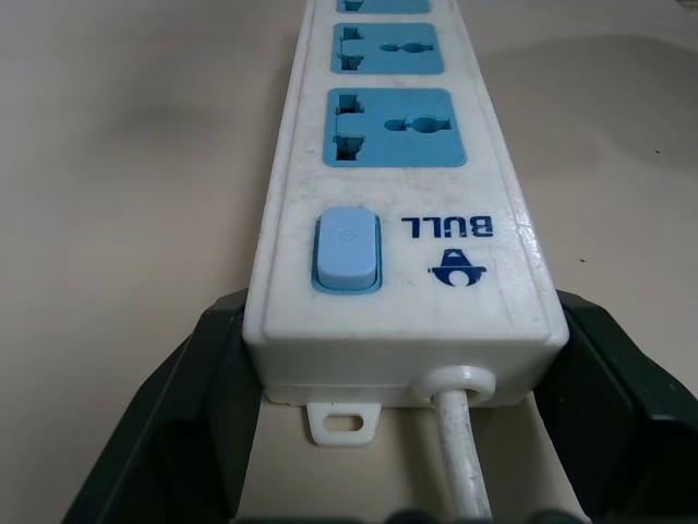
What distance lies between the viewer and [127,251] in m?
0.125

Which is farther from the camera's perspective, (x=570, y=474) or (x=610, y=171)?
(x=610, y=171)

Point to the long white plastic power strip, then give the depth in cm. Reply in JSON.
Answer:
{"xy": [393, 218], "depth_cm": 8.8}

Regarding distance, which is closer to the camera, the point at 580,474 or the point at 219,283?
the point at 580,474

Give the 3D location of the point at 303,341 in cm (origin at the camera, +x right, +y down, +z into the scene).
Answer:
(-0.8, 1.3, 7.3)

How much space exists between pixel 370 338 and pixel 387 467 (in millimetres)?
36

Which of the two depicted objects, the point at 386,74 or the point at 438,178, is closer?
the point at 438,178

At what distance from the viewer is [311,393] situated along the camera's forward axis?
0.089 m

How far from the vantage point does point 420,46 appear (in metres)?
0.133

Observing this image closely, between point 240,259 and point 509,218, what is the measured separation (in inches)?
2.92

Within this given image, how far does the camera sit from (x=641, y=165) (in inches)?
5.81

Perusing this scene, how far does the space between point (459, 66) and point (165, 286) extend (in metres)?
0.105

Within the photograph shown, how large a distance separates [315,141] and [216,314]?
49 millimetres

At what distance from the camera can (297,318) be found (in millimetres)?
74

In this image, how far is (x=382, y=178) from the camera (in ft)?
0.313

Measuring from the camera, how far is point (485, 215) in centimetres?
8.8

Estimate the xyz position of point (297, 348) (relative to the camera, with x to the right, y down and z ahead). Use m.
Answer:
(-0.009, 0.015, 0.075)

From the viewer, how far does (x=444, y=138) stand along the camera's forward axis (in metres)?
0.103
